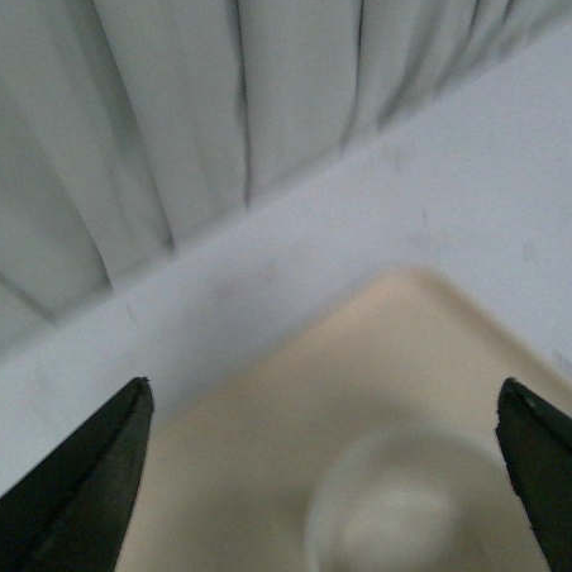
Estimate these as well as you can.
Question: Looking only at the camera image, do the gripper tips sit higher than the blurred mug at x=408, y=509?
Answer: Yes.

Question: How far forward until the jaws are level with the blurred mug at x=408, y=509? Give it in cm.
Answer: That'd be 8.4 centimeters.

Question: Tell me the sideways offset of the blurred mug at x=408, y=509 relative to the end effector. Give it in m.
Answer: Best guess: 0.062 meters right.

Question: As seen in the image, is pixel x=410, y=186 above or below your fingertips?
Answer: Pixel x=410, y=186 appears above the fingertips in the image.

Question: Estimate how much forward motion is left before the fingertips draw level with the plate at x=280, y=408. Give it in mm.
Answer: Still 147 millimeters.

